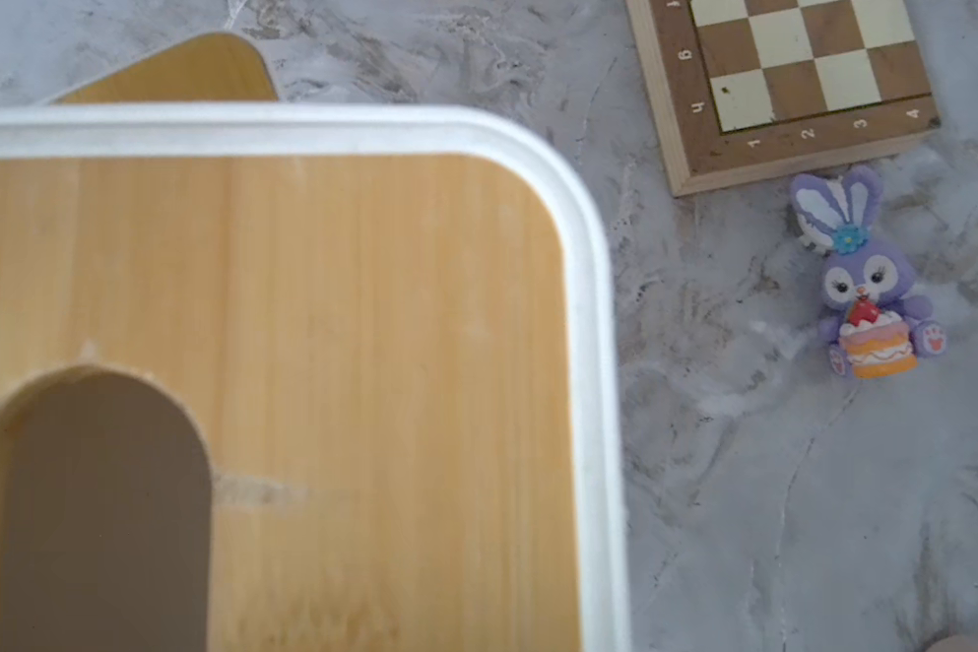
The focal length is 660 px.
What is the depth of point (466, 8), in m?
0.35
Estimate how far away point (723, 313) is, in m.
0.33
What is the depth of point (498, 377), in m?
0.08
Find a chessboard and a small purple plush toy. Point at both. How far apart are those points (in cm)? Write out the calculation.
Chessboard: at (775, 41), depth ~ 31.5 cm
Small purple plush toy: at (880, 329), depth ~ 28.5 cm
Difference across the image ~ 13.1 cm
Depth difference = 31.5 - 28.5 = 3.0 cm
Total distance = sqrt(difference across the image**2 + depth difference**2) = sqrt(13.1**2 + 3.0**2) = 13.4 cm
